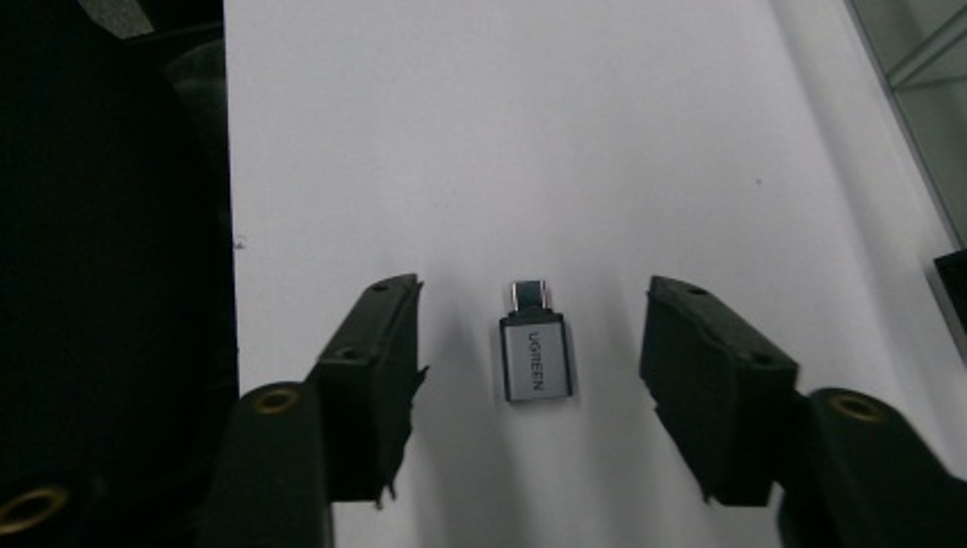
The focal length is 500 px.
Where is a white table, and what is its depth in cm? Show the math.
Position in the image: (514, 138)
Endpoints: (236, 273), (922, 273)
Size in the image = 922 - 236 = 686 px
Physical size ≈ 16.5 cm
Distance from the camera = focal length × physical size / size in the image = 500 × 16.5 / 686 = 12.0 cm
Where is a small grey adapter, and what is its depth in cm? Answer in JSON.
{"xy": [537, 352], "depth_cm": 10.8}
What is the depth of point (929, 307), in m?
0.114
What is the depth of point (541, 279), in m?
0.119
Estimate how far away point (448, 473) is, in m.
0.110
